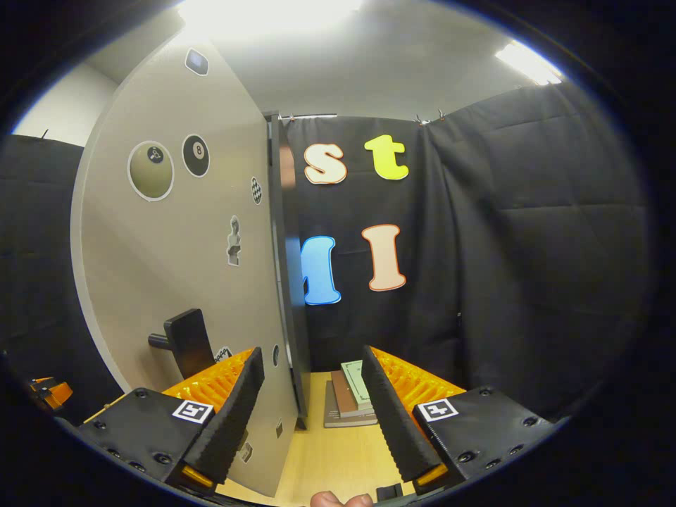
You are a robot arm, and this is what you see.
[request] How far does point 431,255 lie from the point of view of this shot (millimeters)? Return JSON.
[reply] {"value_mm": 940}
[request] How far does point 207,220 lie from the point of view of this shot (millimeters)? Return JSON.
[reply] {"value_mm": 193}
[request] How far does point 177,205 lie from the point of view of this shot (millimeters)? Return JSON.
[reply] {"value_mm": 145}
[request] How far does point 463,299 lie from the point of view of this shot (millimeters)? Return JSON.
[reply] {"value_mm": 854}
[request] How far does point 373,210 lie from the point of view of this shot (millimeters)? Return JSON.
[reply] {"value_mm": 948}
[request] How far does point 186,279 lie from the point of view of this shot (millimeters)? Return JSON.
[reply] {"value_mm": 155}
